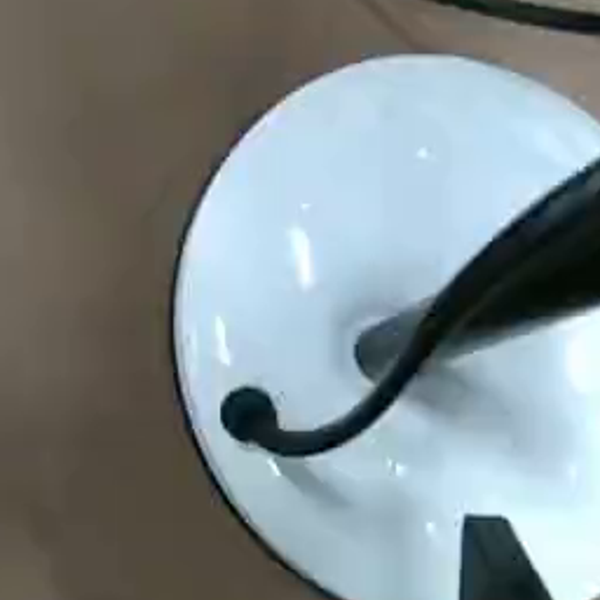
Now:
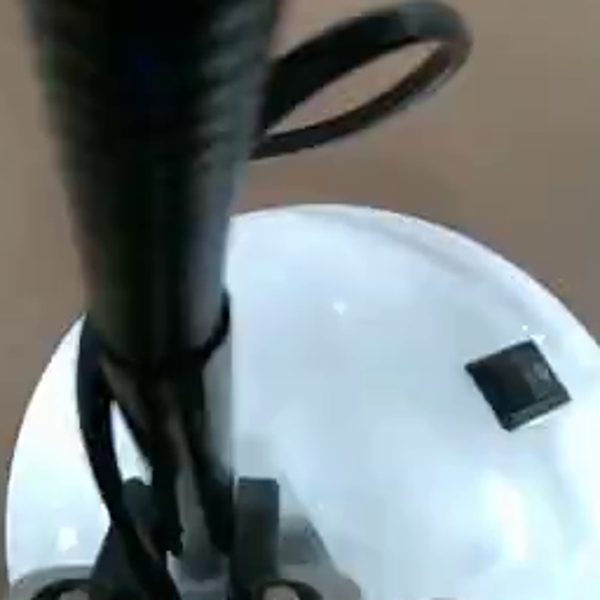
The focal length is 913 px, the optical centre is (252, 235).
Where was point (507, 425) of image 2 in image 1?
out of view
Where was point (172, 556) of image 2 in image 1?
moved
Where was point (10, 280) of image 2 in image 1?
[242, 71]
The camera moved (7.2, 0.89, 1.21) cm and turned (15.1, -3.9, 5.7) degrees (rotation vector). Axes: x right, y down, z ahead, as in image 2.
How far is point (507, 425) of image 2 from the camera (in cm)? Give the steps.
In image 1: out of view, so can't triangulate
Depth: about 19.1 cm
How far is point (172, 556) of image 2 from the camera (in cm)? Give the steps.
In image 1: it moved, so can't triangulate
Depth: about 13.4 cm
